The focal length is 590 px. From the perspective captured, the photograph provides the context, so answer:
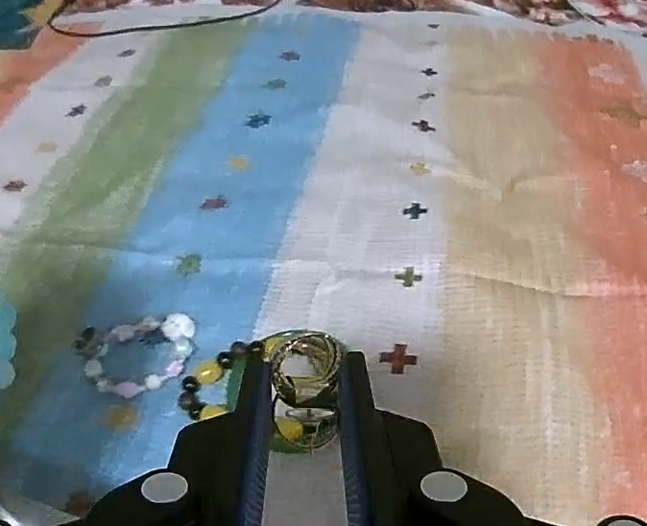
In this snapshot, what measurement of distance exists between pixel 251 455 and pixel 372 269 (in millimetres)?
273

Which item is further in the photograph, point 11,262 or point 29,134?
point 29,134

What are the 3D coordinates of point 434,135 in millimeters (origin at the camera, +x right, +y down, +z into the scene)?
(89, -101, 460)

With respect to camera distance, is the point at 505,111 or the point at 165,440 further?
the point at 505,111

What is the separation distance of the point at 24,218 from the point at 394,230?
0.919ft

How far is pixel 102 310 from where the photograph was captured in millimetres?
352

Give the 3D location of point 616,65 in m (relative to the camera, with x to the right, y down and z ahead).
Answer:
(0.309, -0.204, 0.542)

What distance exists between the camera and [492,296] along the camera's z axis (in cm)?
33.6

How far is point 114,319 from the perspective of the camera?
0.35 metres

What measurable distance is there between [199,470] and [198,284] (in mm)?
285

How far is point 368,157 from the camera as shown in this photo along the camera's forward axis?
0.44m

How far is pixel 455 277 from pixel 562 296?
0.07 metres

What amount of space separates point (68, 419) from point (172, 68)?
1.303 feet

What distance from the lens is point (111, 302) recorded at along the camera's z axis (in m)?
0.36

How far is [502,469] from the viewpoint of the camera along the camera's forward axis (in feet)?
0.86

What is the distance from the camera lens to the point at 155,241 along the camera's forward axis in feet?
1.29

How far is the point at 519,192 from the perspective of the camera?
15.90 inches

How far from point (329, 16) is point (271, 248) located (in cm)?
38.4

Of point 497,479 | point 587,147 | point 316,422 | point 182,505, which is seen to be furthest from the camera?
point 587,147

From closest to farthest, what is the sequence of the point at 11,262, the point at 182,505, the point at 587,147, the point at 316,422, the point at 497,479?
1. the point at 182,505
2. the point at 497,479
3. the point at 316,422
4. the point at 11,262
5. the point at 587,147

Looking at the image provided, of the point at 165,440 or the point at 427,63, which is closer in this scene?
the point at 165,440

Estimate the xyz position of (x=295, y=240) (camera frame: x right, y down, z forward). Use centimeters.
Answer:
(-1.8, -1.5, 38.3)

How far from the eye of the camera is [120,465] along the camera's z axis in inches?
10.96
